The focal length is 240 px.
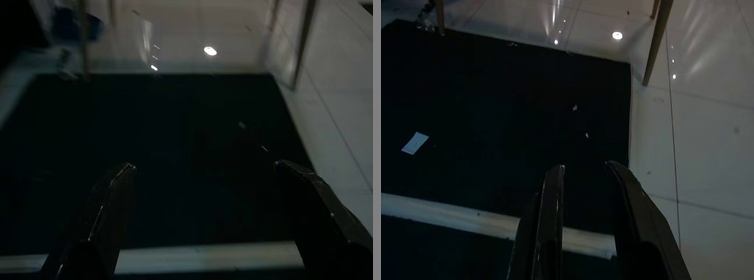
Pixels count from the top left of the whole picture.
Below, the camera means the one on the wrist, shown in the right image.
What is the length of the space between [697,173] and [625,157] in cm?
27.7

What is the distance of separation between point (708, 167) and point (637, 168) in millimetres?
280

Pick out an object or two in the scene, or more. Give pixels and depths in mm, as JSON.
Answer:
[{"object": "small white paper scrap", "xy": [415, 143], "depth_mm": 868}]

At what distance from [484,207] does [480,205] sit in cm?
1.6

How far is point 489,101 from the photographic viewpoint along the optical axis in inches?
39.14

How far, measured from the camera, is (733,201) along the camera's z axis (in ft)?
2.780

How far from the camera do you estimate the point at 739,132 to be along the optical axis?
1015 mm

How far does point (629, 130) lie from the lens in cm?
97.2

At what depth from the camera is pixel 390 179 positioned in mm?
794

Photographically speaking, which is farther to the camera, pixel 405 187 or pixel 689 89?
pixel 689 89

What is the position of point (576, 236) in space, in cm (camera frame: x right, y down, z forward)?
(2.9, 29.8, 72.8)

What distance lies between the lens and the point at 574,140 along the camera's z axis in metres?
0.921

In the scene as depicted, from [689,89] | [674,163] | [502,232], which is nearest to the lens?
[502,232]

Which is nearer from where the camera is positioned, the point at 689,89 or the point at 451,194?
the point at 451,194

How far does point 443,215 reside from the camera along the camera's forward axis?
746 mm

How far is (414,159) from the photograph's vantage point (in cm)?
83.5

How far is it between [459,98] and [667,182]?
880 mm

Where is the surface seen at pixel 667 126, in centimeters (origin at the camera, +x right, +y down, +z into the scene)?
(42.4, -5.0, 99.9)
